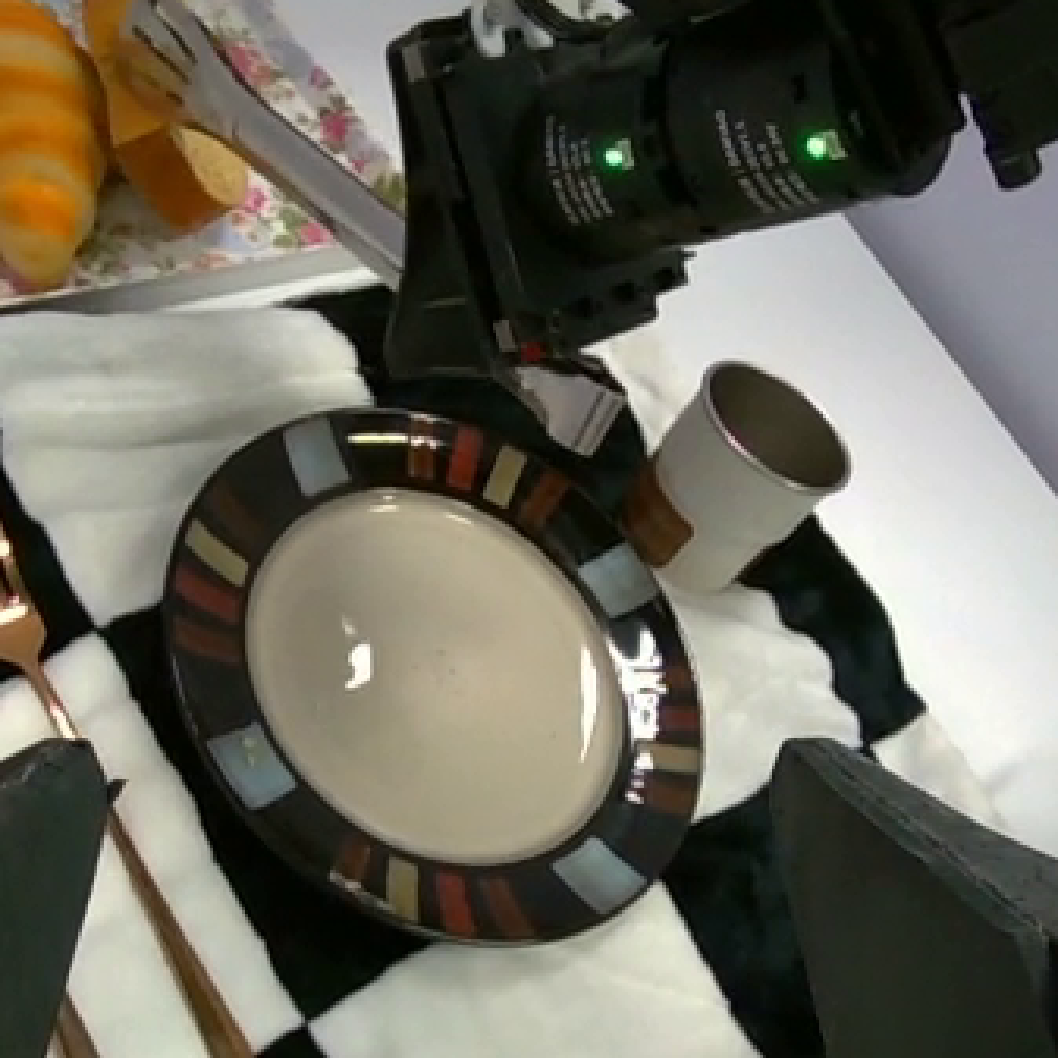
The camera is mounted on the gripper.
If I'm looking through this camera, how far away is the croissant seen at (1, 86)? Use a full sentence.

From the lens, the croissant seen at (1, 86) is about 18.7 inches away.

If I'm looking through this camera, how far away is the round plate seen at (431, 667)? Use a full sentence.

From the lens, the round plate seen at (431, 667) is about 18.5 inches away.

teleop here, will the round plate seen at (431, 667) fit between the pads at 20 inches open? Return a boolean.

True

